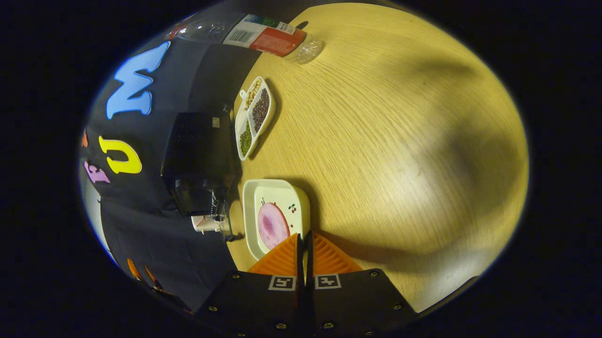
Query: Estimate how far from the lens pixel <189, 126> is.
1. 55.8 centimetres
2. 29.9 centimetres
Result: 2
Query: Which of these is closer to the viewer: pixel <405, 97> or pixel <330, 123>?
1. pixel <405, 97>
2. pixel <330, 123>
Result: 1
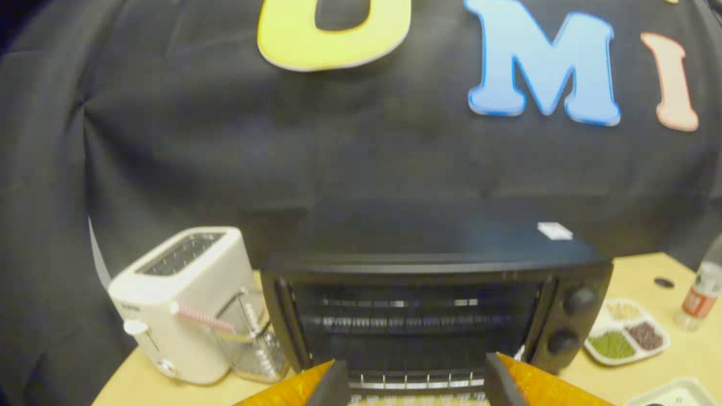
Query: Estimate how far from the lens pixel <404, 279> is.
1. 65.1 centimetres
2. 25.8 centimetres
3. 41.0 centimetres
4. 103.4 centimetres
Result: 2
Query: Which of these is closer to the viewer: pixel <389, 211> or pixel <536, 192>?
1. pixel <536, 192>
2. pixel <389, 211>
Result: 2
